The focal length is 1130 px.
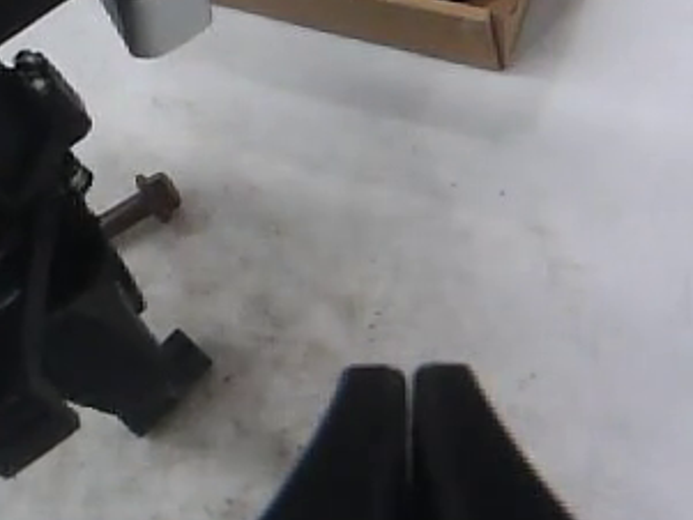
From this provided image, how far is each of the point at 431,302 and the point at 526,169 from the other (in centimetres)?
6.0

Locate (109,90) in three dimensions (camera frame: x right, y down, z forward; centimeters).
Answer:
(-9.5, -6.8, 45.3)

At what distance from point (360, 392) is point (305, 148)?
0.322m

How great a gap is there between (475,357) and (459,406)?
280 mm

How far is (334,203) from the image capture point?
41.5 centimetres

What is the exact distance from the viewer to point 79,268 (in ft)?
0.974

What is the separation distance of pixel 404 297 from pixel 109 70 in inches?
6.27

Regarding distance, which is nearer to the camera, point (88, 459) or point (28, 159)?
point (28, 159)

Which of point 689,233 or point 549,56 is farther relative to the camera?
point 549,56

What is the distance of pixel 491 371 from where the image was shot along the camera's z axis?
380 mm

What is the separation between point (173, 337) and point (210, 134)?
85mm

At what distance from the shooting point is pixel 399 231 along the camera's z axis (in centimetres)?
40.6

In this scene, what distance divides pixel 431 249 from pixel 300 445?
80 mm

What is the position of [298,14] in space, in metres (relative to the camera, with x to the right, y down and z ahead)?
(-0.019, -0.096, 0.438)

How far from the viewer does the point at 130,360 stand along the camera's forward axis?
0.332m

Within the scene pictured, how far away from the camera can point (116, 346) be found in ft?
1.062

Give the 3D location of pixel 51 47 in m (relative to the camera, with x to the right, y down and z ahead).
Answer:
(-0.122, -0.088, 0.468)

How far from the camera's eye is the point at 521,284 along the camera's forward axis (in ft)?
1.277

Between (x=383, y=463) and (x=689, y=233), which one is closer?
(x=383, y=463)

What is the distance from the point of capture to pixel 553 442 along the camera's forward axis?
0.368m

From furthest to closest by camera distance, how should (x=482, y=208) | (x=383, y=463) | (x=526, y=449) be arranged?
(x=482, y=208), (x=526, y=449), (x=383, y=463)

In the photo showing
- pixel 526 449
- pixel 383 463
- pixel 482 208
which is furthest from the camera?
pixel 482 208

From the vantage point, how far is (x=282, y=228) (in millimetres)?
416
